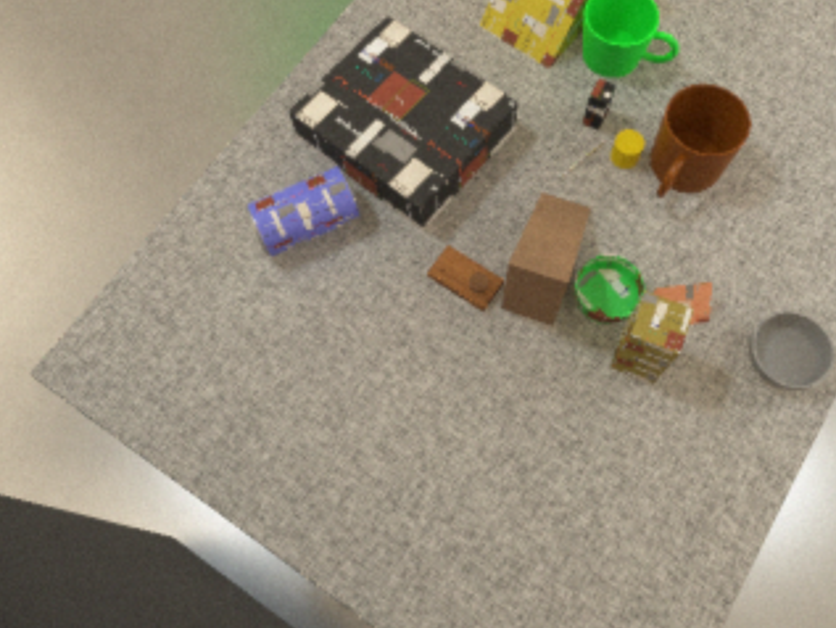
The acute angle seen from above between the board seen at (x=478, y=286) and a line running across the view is 35 deg.
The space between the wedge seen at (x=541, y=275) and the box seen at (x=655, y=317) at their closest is 0.075 meters.
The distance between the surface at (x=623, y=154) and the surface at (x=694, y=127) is 0.110 meters.
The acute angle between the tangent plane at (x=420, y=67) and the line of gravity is 90 deg.
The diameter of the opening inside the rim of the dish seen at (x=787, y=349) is 0.082 meters.
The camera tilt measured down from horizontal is 70 deg.
